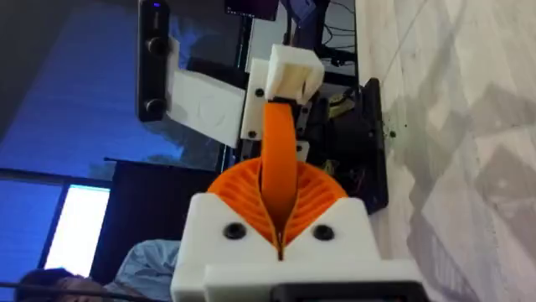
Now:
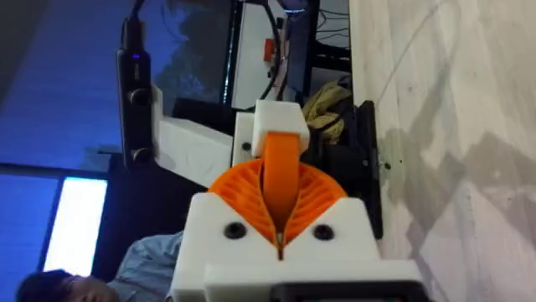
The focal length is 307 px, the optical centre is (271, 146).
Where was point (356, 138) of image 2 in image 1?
[361, 116]
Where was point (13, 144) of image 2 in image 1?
[21, 149]
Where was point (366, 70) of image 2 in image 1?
[371, 53]
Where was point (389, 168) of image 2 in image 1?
[394, 136]
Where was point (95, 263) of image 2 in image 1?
[94, 267]
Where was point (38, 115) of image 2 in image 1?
[47, 121]
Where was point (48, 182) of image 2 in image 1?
[53, 189]
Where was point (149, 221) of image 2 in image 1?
[150, 228]
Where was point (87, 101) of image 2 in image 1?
[96, 109]
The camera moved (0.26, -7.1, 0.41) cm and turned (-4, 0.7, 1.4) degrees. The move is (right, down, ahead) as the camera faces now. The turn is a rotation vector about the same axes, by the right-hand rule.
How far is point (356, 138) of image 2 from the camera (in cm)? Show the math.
Match in image 1: (361, 116)
Lens distortion: small
With the camera's turn undone = (361, 116) rotated by (4, -0.7, -1.4) degrees = (357, 92)
Shift in y = 92 − 138 = -46 px
Pixels from centre = 92 − 146 = -54 px
Depth = (focal length × move down − pixels from centre × move ahead) / shift = (307 × (-7.1) − (-54) × 0.41) / (-46) = (-2179.7 − (-22.14)) / (-46) = -2157.56 / (-46) = 46.9 cm
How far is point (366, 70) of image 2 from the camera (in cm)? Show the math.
Match in image 1: (371, 53)
Lens distortion: small
With the camera's turn undone = (371, 53) rotated by (4, -0.7, -1.4) degrees = (367, 27)
Shift in y = 27 − 70 = -43 px
Pixels from centre = 27 − 146 = -119 px
Depth = (focal length × move down − pixels from centre × move ahead) / shift = (307 × (-7.1) − (-119) × 0.41) / (-43) = (-2179.7 − (-48.79)) / (-43) = -2130.91 / (-43) = 49.6 cm
